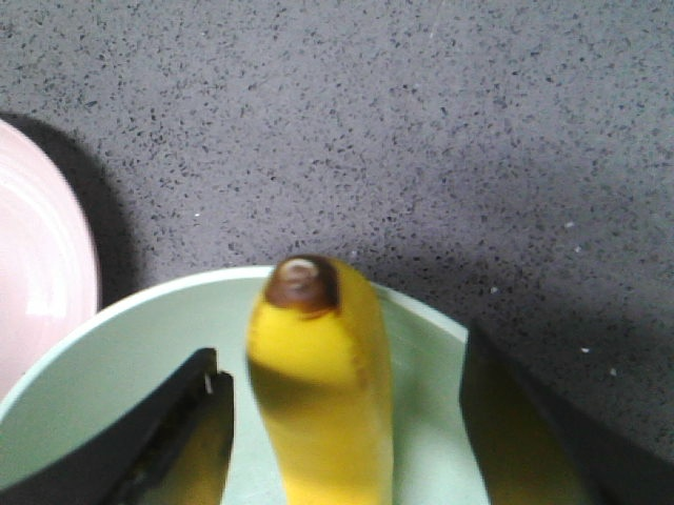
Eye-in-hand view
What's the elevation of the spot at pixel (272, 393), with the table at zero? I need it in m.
It's 0.113 m up.

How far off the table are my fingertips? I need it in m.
The tips are 0.124 m up.

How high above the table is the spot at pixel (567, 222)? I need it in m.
Its height is 0.000 m.

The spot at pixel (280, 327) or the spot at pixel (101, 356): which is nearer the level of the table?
It's the spot at pixel (101, 356).

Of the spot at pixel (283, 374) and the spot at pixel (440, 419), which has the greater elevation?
It's the spot at pixel (283, 374).

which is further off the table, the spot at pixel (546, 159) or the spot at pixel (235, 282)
The spot at pixel (235, 282) is higher.

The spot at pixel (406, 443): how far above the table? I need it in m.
It's 0.023 m up.

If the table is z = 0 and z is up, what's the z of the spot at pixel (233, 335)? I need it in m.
Its height is 0.051 m.

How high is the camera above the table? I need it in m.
The camera is at 0.243 m.

